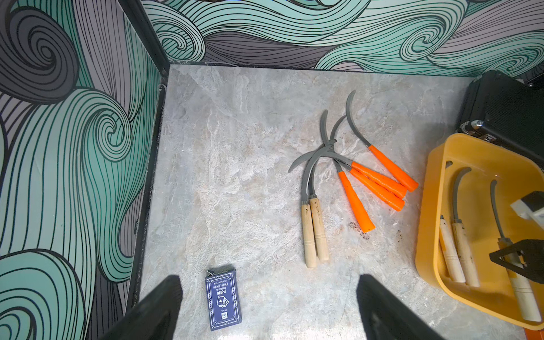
How far is it from the blue card box seen at x=223, y=299 over to pixel x=167, y=321, in mm?
351 millimetres
Give the depth of the blue card box seen at x=223, y=299 relative to the camera. In mm, please.
381 millimetres
Work out how far pixel x=490, y=160 is from the camera's viewpoint. In mm, please.
488 millimetres
Find the distance between pixel x=301, y=284 and the camera. In mm, please.
416 millimetres
